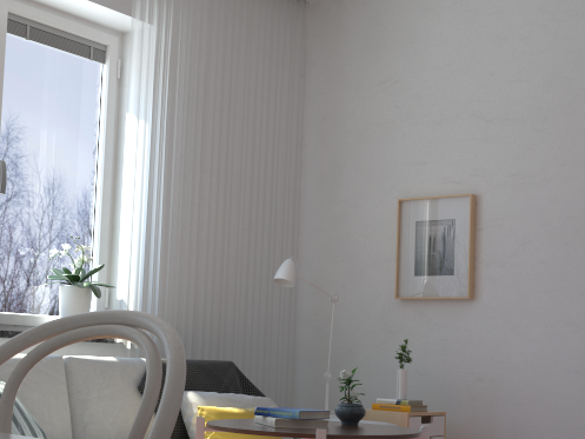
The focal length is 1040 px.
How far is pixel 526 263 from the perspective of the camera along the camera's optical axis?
505 cm

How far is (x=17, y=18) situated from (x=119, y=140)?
770 millimetres

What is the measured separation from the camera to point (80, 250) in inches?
187

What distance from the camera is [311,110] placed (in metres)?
5.99

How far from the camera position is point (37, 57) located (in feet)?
15.9

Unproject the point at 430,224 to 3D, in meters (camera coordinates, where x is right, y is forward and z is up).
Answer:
(0.70, 5.36, -0.03)

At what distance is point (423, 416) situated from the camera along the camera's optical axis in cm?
499

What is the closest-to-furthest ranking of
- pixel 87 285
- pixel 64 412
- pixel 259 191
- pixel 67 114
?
1. pixel 64 412
2. pixel 87 285
3. pixel 67 114
4. pixel 259 191

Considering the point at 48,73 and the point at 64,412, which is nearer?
the point at 64,412

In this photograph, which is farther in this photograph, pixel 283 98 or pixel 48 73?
pixel 283 98

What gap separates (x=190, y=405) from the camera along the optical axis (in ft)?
14.6

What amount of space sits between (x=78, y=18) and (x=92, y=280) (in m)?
1.26

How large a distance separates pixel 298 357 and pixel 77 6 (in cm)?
225

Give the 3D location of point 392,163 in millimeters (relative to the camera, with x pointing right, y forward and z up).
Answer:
(532, 5600, 299)

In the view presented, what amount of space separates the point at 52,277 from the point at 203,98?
118cm

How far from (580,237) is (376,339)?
122 cm

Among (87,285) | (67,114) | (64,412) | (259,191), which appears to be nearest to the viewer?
(64,412)

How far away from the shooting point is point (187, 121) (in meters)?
5.12

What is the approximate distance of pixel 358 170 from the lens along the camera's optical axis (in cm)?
573

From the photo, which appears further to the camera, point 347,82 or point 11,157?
point 347,82

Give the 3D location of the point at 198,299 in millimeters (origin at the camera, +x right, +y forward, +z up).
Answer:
(-467, 5152, -397)

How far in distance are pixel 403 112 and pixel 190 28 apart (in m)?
1.23

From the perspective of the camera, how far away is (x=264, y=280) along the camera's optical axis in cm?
555
